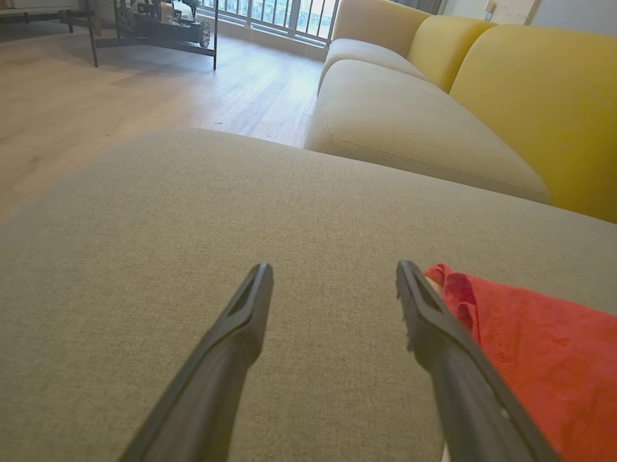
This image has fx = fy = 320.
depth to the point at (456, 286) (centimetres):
20
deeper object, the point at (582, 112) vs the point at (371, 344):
point at (582, 112)
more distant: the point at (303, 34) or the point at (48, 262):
point at (303, 34)
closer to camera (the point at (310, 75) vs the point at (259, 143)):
point at (259, 143)
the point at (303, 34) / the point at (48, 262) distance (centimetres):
408
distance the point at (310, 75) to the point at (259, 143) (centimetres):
262
